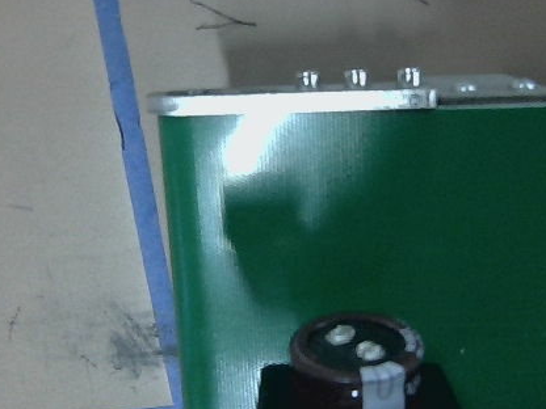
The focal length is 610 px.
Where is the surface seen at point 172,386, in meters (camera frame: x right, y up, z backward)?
(-0.044, -0.081, -0.276)

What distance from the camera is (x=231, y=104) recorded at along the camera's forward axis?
0.544 ft

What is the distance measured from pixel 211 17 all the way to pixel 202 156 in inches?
3.24

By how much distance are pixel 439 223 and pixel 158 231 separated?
128 millimetres

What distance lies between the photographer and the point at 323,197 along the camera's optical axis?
0.571 ft

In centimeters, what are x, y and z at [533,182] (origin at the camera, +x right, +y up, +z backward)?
(7.3, 0.6, -16.7)

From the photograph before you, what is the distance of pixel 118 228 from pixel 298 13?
0.116 metres

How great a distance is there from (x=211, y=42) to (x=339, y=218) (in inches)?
3.90

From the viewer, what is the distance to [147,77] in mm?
242

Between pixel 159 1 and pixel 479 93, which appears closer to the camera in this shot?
pixel 479 93

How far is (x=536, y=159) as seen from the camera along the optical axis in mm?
165

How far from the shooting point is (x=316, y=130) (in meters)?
0.169

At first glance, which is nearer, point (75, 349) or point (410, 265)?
point (410, 265)

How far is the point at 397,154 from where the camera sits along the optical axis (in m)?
0.169

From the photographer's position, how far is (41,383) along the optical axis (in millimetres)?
284

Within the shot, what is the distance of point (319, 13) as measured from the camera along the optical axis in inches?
8.91

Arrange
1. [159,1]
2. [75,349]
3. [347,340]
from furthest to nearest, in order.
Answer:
[75,349] → [159,1] → [347,340]

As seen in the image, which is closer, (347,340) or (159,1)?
(347,340)

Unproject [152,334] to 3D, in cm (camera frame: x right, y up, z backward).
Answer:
(-5.2, -5.7, -27.1)

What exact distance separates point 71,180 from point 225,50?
0.085m

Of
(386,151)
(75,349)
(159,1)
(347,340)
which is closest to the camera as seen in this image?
(347,340)

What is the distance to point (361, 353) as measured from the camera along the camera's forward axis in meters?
0.142

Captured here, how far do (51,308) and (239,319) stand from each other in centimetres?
12.3
